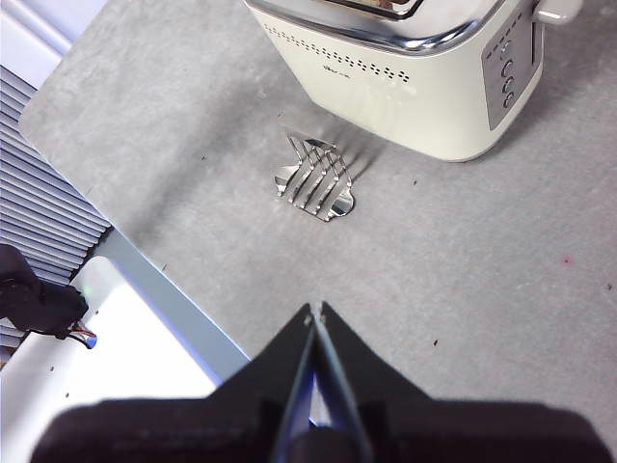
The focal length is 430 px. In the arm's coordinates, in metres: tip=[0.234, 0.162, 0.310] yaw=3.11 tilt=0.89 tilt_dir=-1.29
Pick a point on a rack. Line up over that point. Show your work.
Rack: pixel (315, 176)
Spot straight below the gripper: (436, 410)
Error right in the image ≈ -0.107 m
Error up in the image ≈ 0.256 m
Image right, in the arm's axes = (cos(yaw), sin(yaw)) = (cos(3.11), sin(3.11)) = (-1.000, 0.032)
Image up, in the arm's axes = (-sin(yaw), cos(yaw)) = (-0.032, -1.000)
Move = error right × image right + error up × image up = -0.107 × (-1.000, 0.032) + 0.256 × (-0.032, -1.000) = (0.099, -0.259) m
Goal = tip + move = (0.234, 0.162) + (0.099, -0.259) = (0.333, -0.097) m
Length of the move = √(0.099² + (-0.259)²) = 0.277 m
Lined up already (within 0.02 m)? 0.277 ≥ 0.02, so no
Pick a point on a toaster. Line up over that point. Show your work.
Toaster: pixel (405, 68)
Spot straight below the gripper: (436, 410)
Error right in the image ≈ 0.022 m, after correcting for the viewing angle (in raw pixels, the point is left of the landing spot)
Error up in the image ≈ 0.221 m
Image right, in the arm's axes = (cos(yaw), sin(yaw)) = (cos(3.11), sin(3.11)) = (-1.000, 0.032)
Image up, in the arm's axes = (-sin(yaw), cos(yaw)) = (-0.032, -1.000)
Move = error right × image right + error up × image up = 0.022 × (-1.000, 0.032) + 0.221 × (-0.032, -1.000) = (-0.029, -0.220) m
Goal = tip + move = (0.234, 0.162) + (-0.029, -0.220) = (0.205, -0.058) m
Length of the move = √((-0.029)² + (-0.220)²) = 0.222 m
Lined up already (within 0.02 m)? 0.222 ≥ 0.02, so no
